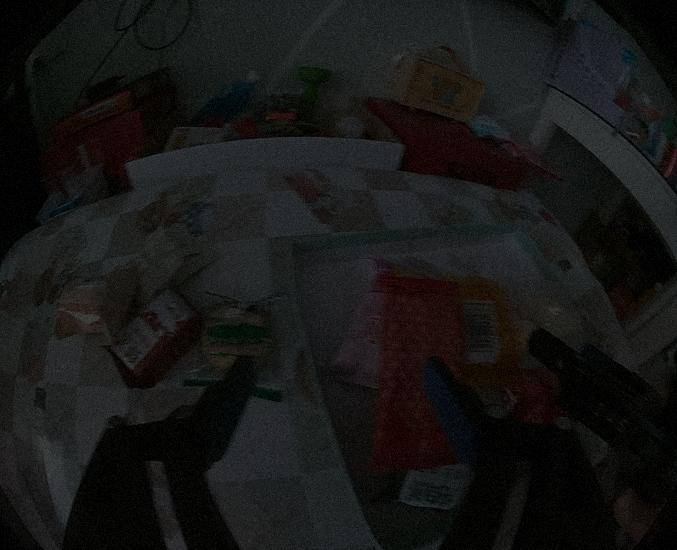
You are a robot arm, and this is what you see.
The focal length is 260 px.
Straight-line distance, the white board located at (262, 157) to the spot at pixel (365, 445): thirty-four centimetres.
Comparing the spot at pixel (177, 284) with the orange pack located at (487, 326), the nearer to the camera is the orange pack located at (487, 326).
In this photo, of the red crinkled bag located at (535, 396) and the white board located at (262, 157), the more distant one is the white board.
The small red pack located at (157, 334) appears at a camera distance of fourteen centimetres.
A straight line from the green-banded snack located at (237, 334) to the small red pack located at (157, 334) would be six centimetres long.
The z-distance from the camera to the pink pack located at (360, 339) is sixteen centimetres.
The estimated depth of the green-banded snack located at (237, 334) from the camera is sixteen centimetres.
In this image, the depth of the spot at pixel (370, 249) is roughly twenty-three centimetres.
